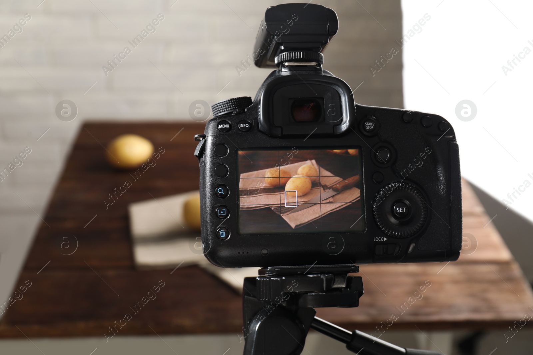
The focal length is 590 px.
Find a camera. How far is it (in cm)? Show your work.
Location: (322, 165)
Endpoints: (218, 103), (459, 246)
Apparent size = √((459 - 218)² + (246 - 103)²) = 280 px
Real size ≈ 16.1 cm
Depth = focal length × real size / apparent size = 590 × 16.1 / 280 = 33.9 cm
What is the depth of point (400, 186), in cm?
34.3
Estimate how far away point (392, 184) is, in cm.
34.2
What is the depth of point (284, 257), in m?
0.332
